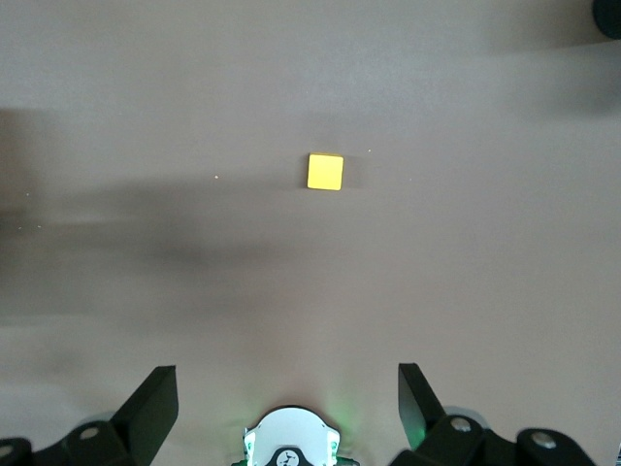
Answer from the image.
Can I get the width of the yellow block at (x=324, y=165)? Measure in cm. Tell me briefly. The estimated width of the yellow block at (x=324, y=165) is 5.1 centimeters.
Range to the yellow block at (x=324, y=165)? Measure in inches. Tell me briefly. The distance from the camera to the yellow block at (x=324, y=165) is 22.1 inches.
